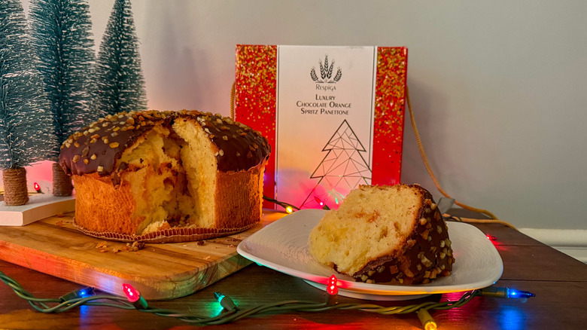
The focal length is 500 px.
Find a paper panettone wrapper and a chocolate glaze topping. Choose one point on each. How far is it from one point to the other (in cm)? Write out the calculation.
Paper panettone wrapper: at (168, 234), depth ≈ 48.8 cm
Chocolate glaze topping: at (138, 125), depth ≈ 49.4 cm
Gap in the image plane ≈ 11.1 cm
Depth gap = 49.4 − 48.8 = 0.6 cm
Straight-line distance = √(gap in the image plane² + depth gap²) = √(11.1² + 0.6²) = 11.1 cm
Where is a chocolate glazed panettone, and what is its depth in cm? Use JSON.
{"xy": [166, 176], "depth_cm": 52.1}
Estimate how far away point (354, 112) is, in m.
0.603
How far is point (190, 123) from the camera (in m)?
0.520
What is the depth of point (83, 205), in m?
0.507
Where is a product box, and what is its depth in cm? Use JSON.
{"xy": [324, 117], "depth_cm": 60.8}
